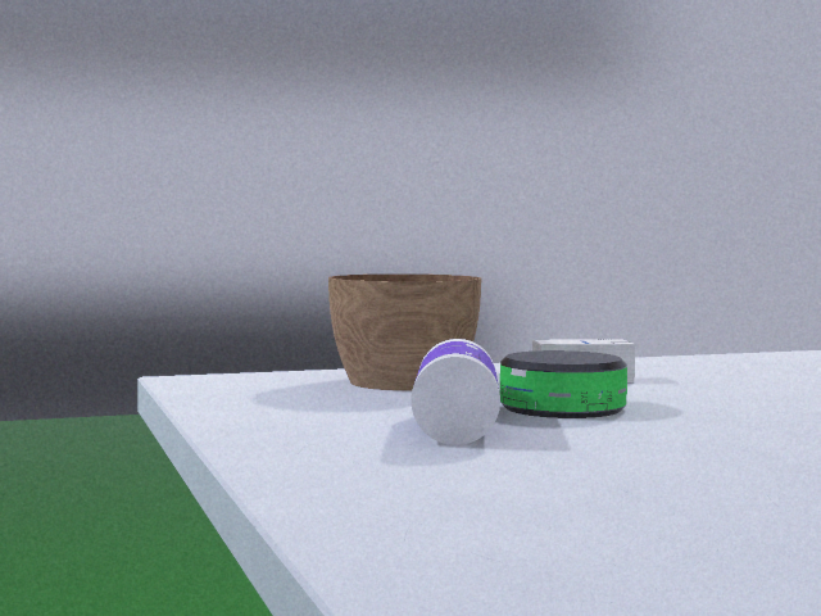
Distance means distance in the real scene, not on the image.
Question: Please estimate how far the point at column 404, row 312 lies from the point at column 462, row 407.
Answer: roughly 19.6 centimeters

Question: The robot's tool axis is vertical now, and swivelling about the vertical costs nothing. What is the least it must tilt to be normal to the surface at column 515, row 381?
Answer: roughly 90 degrees

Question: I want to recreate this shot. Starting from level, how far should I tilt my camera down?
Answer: roughly 4 degrees

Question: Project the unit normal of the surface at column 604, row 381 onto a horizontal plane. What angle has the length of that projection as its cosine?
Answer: roughly 0 degrees

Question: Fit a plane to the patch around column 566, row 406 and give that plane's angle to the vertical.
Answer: roughly 2 degrees

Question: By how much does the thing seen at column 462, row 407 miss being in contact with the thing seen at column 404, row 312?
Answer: roughly 5.6 centimeters

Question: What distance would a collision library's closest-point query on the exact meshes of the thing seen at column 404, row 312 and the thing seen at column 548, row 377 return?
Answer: roughly 6.3 centimeters

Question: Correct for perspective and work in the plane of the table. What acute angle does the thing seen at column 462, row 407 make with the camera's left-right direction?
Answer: roughly 87 degrees

